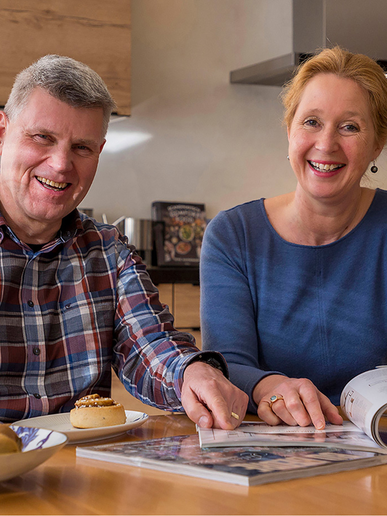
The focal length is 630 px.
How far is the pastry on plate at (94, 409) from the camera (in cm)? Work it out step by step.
Opposite edges: (69, 414), (124, 408)
Actual size ≈ 8.3 cm
Size in the image = √((124 - 69)² + (414 - 408)²) = 55 px
Depth = focal length · actual size / size in the image = 630 · 8.3 / 55 = 95.1 cm
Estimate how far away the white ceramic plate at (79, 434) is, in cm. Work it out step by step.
Opposite edges: (10, 426), (146, 420)
Actual size ≈ 20.8 cm
Size in the image = √((146 - 10)² + (426 - 420)²) = 136 px
Depth = focal length · actual size / size in the image = 630 · 20.8 / 136 = 96.4 cm
